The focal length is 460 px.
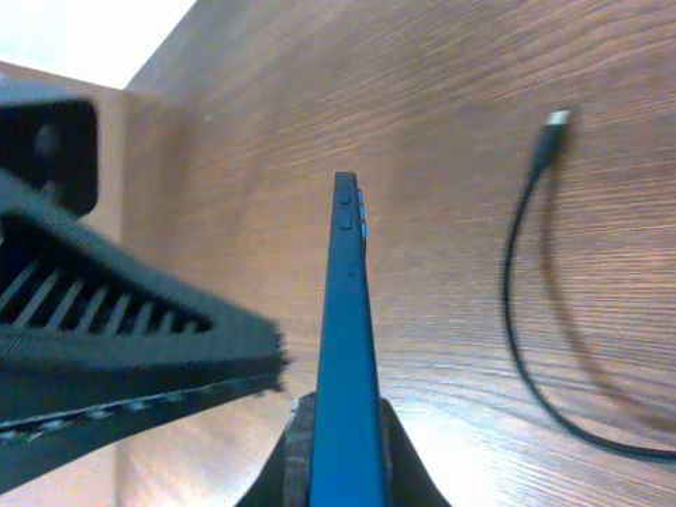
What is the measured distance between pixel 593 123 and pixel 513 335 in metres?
0.105

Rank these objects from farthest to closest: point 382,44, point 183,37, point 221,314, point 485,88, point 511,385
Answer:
point 183,37
point 382,44
point 485,88
point 511,385
point 221,314

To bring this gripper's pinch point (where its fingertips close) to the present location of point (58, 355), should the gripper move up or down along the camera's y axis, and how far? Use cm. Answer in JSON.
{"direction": "up", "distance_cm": 1.8}

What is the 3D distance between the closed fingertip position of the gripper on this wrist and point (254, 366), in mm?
24

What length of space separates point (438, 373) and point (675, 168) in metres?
0.152

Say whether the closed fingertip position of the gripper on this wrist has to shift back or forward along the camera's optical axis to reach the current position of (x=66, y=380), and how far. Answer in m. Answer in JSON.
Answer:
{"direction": "back", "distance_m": 0.017}

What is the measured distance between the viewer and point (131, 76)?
32.00 inches

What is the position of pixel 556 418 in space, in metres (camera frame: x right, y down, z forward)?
(0.099, 0.075, 0.201)

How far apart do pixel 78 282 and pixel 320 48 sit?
1.024 feet

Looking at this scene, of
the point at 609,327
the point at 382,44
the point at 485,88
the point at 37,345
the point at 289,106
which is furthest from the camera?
the point at 289,106

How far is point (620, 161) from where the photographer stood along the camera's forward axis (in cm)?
18.6

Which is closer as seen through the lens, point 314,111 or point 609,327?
point 609,327

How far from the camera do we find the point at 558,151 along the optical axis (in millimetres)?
207

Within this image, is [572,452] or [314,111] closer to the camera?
[572,452]

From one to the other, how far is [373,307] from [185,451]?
1.248ft

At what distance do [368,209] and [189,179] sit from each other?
0.345m

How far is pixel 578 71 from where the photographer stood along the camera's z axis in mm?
201

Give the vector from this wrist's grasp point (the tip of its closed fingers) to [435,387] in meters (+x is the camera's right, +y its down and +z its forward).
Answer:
(0.052, 0.042, 0.163)

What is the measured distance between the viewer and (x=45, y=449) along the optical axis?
0.082 meters

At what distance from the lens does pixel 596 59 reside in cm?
19.6

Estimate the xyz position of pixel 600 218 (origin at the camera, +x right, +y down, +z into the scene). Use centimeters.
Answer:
(11.3, -1.5, 19.2)

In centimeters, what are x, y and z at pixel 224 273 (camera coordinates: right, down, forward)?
(-11.8, 2.1, 48.4)

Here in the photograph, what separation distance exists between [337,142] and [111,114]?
67.6 cm

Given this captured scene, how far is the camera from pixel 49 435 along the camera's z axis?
0.080 metres

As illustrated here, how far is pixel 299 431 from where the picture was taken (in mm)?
76

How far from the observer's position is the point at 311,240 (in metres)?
0.361

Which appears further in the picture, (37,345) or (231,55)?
(231,55)
